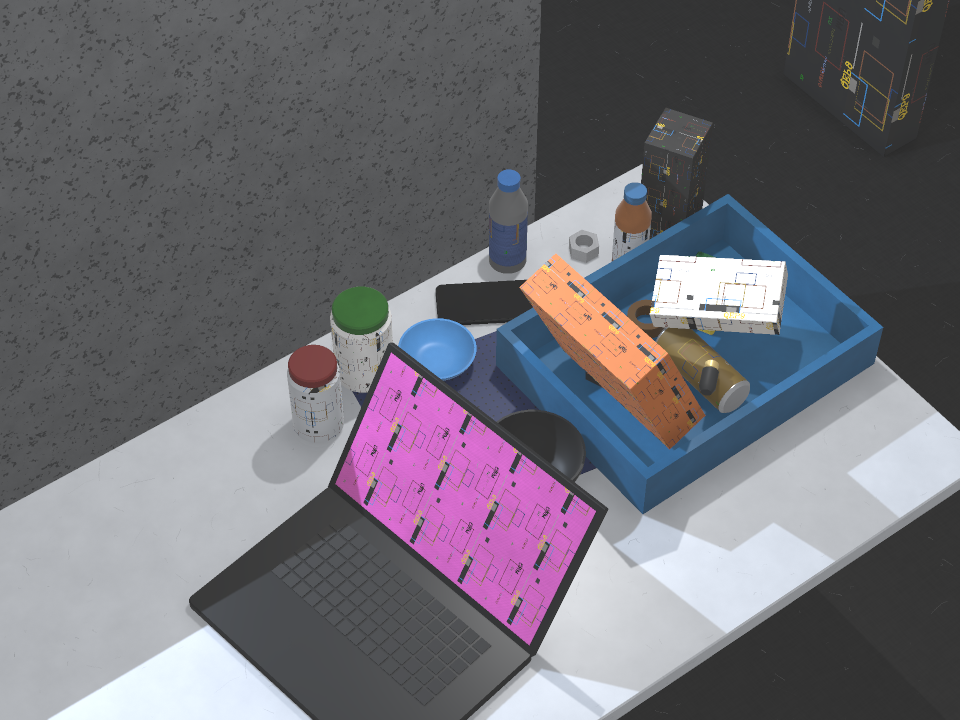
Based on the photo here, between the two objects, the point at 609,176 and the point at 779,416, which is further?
the point at 609,176

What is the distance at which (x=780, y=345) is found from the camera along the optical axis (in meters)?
2.616

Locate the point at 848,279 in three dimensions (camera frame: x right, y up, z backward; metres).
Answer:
(0.687, 0.150, -3.665)

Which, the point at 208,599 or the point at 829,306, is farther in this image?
the point at 829,306

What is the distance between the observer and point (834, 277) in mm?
3668

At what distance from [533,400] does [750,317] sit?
0.299 metres

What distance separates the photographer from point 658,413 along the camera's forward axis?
2.394m

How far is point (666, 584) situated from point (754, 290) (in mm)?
407

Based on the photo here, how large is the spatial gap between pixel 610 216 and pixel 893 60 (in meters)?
1.157

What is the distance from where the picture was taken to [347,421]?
254.1cm

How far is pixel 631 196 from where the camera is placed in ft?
8.517

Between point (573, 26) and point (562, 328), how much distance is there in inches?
72.03

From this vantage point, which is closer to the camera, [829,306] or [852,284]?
[829,306]

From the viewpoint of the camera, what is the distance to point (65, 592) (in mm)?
2376

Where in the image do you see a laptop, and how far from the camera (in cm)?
[409, 562], 239.0 cm

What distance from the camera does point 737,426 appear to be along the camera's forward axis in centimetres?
245.6

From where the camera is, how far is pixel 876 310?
361.7 cm

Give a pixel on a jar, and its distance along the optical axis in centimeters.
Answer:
(360, 335), 247.9 centimeters

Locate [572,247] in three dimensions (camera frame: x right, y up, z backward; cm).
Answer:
(12.7, 15.5, -270.5)
